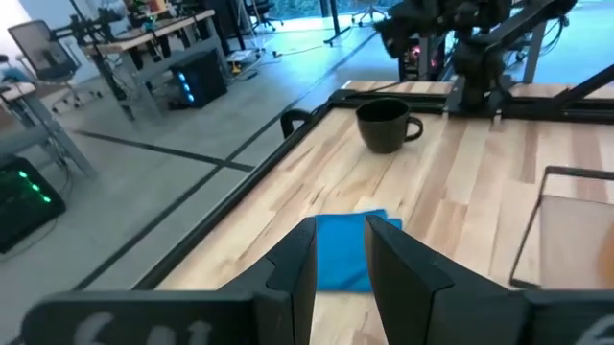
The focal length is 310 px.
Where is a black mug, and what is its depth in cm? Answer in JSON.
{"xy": [385, 123], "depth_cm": 61.5}
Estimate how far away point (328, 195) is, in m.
0.601
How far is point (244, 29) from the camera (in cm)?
528.9
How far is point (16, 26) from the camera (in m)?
3.810
